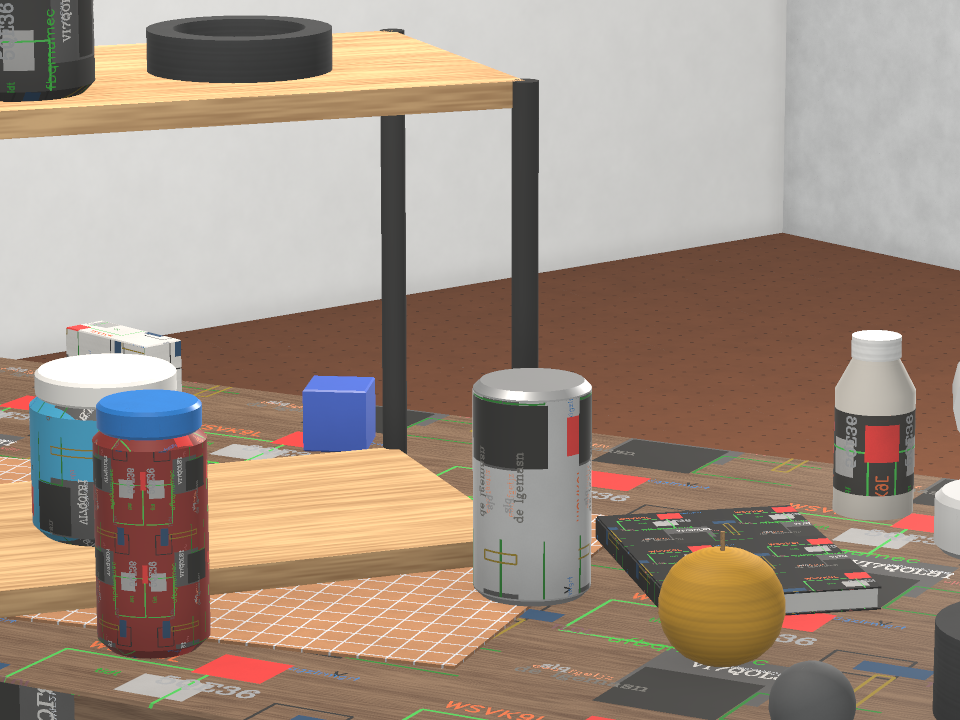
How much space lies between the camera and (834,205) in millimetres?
6155

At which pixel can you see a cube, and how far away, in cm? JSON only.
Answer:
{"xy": [338, 413], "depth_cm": 233.6}

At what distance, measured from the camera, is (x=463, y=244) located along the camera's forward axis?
5.819 meters

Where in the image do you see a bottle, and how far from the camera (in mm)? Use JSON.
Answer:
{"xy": [874, 431], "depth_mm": 2169}

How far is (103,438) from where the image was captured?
1893 millimetres

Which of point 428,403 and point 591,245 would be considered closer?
point 428,403

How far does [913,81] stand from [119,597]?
13.802ft

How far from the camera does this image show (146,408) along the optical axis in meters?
1.887

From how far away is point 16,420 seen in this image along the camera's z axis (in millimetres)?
2428

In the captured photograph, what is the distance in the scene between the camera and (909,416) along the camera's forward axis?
2176 millimetres

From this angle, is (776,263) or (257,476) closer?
(257,476)

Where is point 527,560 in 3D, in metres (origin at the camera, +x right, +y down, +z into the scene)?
(0.026, 0.110, 1.992)

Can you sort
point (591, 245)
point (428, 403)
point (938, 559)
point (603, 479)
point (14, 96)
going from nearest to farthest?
point (14, 96) < point (938, 559) < point (603, 479) < point (428, 403) < point (591, 245)

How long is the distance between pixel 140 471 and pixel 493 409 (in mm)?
211

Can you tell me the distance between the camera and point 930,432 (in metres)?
4.884

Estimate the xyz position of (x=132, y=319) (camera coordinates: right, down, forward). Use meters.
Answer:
(-0.522, -0.061, 5.438)

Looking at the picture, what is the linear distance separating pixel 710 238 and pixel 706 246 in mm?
21

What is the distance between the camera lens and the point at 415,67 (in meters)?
2.076

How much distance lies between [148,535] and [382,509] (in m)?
0.279
